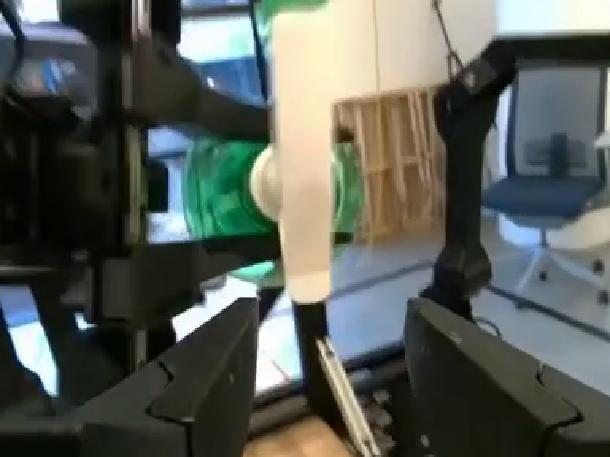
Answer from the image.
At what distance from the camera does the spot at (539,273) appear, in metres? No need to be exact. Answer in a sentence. From the viewpoint of this photo, the spot at (539,273) is 2.94 m away.
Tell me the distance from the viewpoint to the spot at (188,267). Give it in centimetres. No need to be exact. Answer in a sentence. The spot at (188,267) is at a depth of 18 cm.
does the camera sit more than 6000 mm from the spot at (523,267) nope
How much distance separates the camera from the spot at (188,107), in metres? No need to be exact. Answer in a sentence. The distance between the lens and the spot at (188,107) is 0.17 m.
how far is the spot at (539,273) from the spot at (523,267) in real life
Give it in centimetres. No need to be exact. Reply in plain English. Straight-line distance, the spot at (523,267) to the spot at (539,273): 9 cm.
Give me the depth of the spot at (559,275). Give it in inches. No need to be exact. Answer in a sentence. From where the picture was taken, the spot at (559,275) is about 113 in away.
